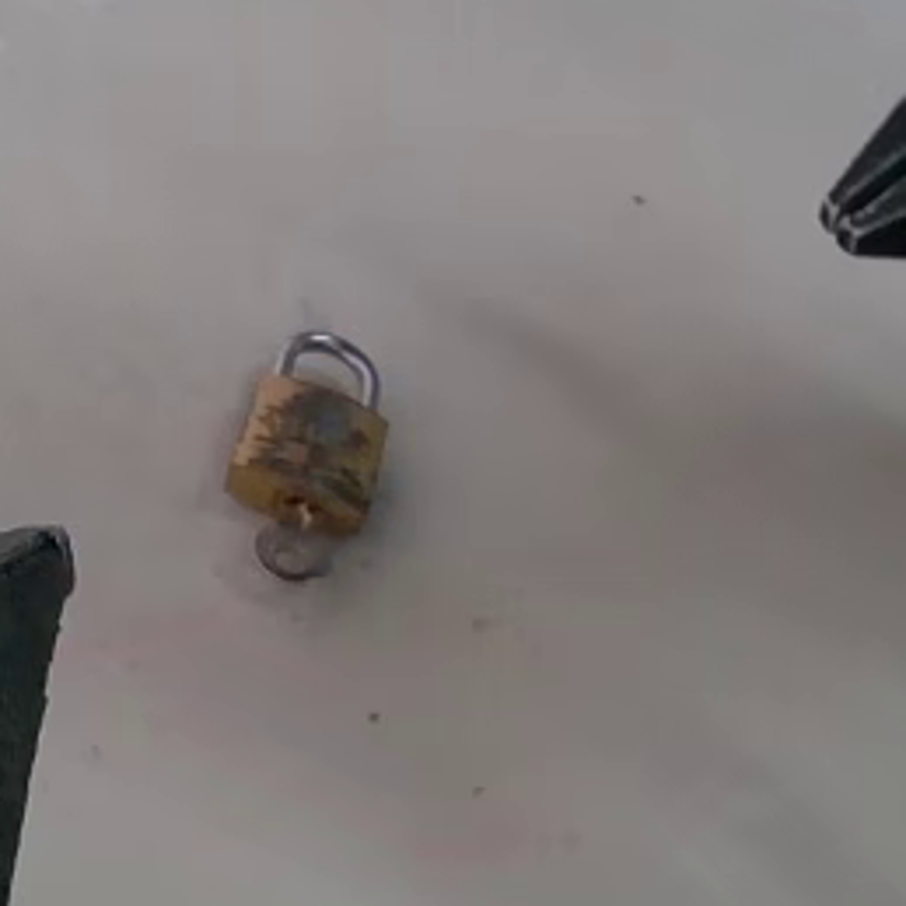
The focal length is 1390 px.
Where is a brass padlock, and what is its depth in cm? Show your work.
Pixel: (313, 449)
Edge pixels: (243, 435), (376, 479)
Span in pixels = sqrt((376 - 243)**2 + (479 - 435)**2) = 140 px
True span ~ 2.2 cm
Depth = focal length * true span / span in pixels = 1390 * 2.2 / 140 = 21.8 cm
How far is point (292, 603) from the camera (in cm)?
20.9
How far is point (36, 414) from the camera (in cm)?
21.7
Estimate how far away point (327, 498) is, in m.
0.216
